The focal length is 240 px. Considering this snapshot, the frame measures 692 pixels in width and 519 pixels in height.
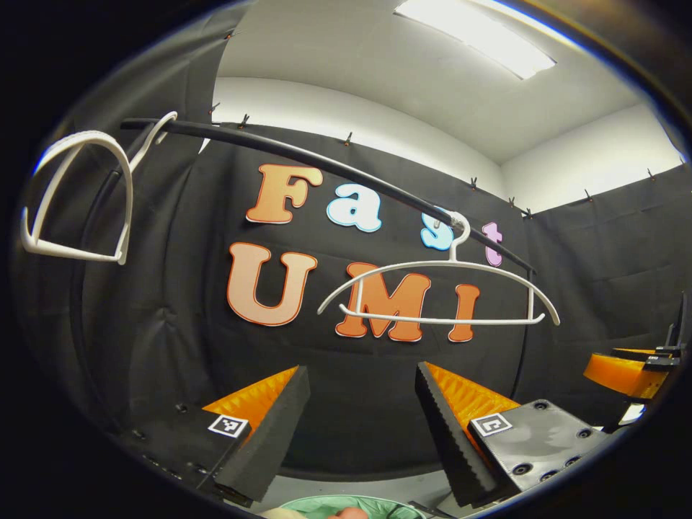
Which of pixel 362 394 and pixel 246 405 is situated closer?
pixel 246 405

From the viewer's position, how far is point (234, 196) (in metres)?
0.878

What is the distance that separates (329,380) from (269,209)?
78.4cm

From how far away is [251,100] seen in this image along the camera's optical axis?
1.315m

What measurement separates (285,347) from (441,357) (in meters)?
0.623

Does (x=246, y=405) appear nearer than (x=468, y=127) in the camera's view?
Yes

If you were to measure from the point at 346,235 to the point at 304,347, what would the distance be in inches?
20.11

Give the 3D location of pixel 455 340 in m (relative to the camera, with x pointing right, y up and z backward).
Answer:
(0.467, -0.398, -0.854)

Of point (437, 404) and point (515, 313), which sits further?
point (515, 313)

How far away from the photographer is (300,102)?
148.4 cm

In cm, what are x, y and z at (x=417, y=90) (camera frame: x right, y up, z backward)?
(63.5, 183.5, -154.5)

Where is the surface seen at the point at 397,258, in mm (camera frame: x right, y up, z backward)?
(211, 5, -929)

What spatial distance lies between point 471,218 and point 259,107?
1776 millimetres

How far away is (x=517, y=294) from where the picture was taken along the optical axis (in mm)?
1002

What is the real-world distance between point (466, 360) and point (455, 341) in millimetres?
126

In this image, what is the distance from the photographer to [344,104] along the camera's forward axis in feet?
5.447

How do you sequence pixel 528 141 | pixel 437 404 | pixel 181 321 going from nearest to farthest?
pixel 437 404 < pixel 181 321 < pixel 528 141

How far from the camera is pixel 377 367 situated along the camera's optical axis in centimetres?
76.6

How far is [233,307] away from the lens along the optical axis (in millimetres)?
754

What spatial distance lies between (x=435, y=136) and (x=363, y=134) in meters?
0.864

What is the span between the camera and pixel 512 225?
122.7cm

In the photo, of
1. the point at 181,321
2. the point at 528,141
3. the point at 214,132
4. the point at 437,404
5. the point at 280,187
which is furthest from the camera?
the point at 528,141

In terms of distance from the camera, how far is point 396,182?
1.084 m
